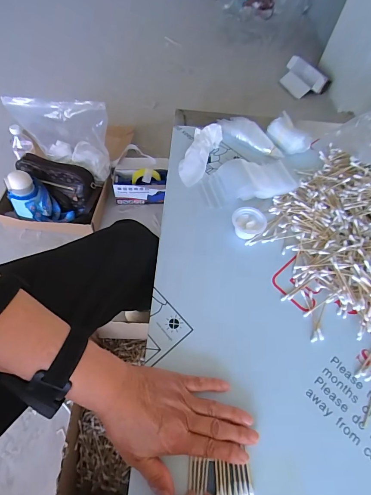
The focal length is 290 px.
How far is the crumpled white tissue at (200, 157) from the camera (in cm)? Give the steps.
Edges: (217, 123), (185, 185)
True size ≈ 13.4 cm
Apparent size = √((217 - 185)² + (185 - 123)²) = 70 px
Depth = focal length × true size / apparent size = 290 × 13.4 / 70 = 55.5 cm
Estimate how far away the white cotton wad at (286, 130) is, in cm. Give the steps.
Edges: (273, 120), (305, 151)
True size ≈ 9.1 cm
Apparent size = √((305 - 273)² + (151 - 120)²) = 45 px
Depth = focal length × true size / apparent size = 290 × 9.1 / 45 = 58.6 cm
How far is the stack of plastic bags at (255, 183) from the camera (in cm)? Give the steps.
Edges: (200, 188), (293, 172)
True size ≈ 17.3 cm
Apparent size = √((293 - 200)² + (188 - 172)²) = 94 px
Depth = focal length × true size / apparent size = 290 × 17.3 / 94 = 53.4 cm
